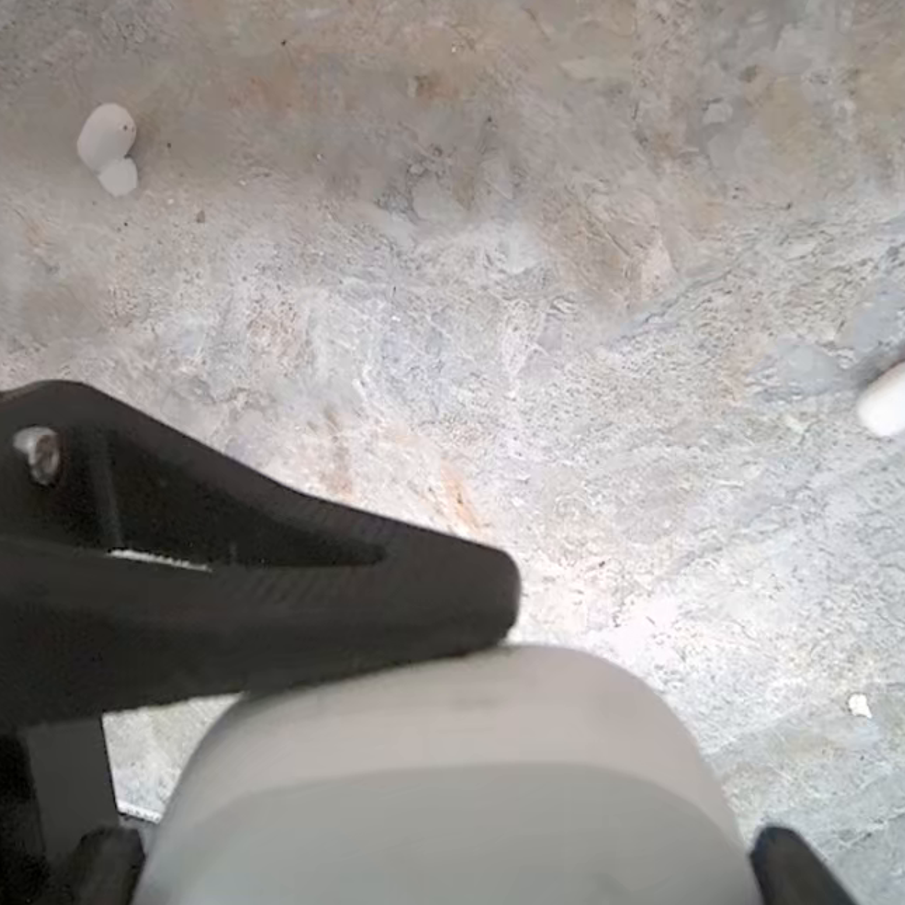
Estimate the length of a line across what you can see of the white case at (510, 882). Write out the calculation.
True span ≈ 5.5 cm
Opposite edges: (139, 882), (755, 882)
Apparent span = 755 - 139 = 616 px
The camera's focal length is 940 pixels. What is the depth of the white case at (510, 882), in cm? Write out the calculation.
Depth = focal length · true span / apparent span = 940 · 5.5 / 616 = 8.4 cm
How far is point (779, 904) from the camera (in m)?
0.083
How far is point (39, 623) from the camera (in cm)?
9.4
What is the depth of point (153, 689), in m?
0.097
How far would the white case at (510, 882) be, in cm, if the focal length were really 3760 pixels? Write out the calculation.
Depth = focal length · true span / apparent span = 3760 · 5.5 / 616 = 33.6 cm
